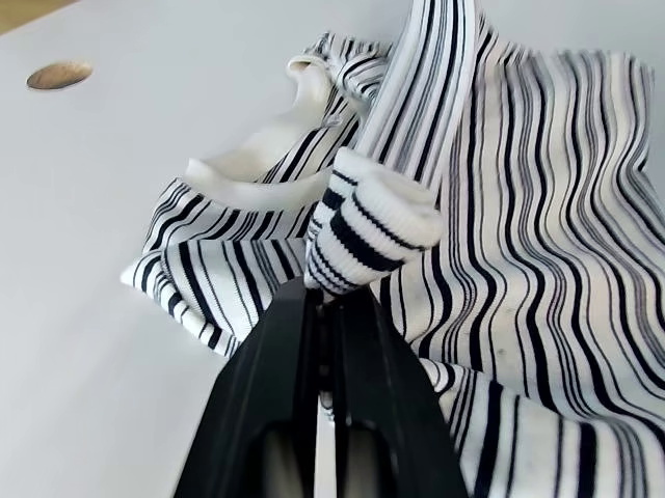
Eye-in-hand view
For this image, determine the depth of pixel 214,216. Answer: 156 millimeters
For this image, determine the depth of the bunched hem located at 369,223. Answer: 63 millimeters
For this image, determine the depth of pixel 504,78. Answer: 224 millimeters
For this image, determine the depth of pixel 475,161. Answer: 184 millimeters
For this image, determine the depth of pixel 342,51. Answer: 244 millimeters
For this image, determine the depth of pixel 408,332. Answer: 126 millimeters
